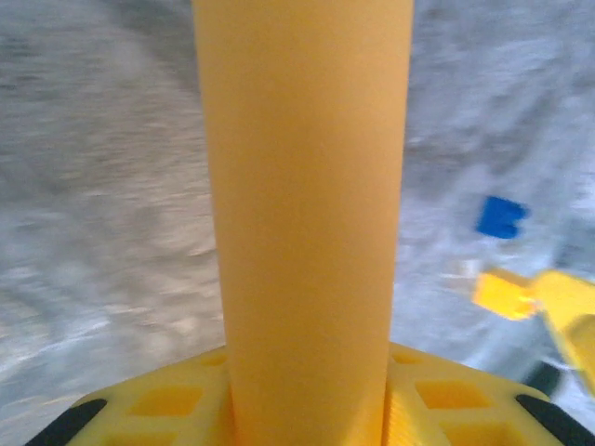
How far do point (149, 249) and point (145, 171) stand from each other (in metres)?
0.030

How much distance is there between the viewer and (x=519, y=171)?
12.75 inches

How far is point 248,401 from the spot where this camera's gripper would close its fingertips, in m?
0.030

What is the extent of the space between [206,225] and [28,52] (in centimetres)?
7.9

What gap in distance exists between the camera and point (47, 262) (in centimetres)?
11.8

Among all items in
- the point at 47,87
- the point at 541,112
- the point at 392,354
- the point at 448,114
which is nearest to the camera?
the point at 392,354

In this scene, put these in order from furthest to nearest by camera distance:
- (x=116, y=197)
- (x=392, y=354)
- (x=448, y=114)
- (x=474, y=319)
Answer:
(x=474, y=319) → (x=448, y=114) → (x=116, y=197) → (x=392, y=354)

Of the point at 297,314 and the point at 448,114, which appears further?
the point at 448,114

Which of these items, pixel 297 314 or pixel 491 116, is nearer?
pixel 297 314

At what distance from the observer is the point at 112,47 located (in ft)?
0.365

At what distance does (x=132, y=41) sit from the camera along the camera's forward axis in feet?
0.375

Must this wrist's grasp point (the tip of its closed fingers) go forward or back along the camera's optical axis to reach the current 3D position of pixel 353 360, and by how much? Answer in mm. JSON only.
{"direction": "back", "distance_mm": 31}

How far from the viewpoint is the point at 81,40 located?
0.349 feet

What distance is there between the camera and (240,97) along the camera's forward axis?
0.165 ft

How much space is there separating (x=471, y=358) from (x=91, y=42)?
0.430m

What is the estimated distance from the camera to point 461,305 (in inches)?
13.21

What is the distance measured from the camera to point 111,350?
0.141 metres

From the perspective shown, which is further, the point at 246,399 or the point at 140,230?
the point at 140,230

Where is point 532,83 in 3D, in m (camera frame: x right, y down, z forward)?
(0.184, -0.113, 0.289)

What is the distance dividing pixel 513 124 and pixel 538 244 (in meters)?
0.198

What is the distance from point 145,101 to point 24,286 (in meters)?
0.072

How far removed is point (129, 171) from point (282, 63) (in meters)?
0.096

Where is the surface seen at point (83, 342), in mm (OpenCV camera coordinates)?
(-81, 44, 133)

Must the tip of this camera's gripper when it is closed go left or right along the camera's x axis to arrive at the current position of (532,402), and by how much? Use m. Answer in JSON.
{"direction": "right", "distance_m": 0.037}

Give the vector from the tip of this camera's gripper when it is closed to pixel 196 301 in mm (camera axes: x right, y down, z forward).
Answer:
(-47, -1, 65)

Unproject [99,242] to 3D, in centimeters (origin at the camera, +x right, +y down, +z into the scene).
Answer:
(-7.1, 0.7, 12.6)

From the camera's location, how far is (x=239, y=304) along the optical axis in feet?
0.198
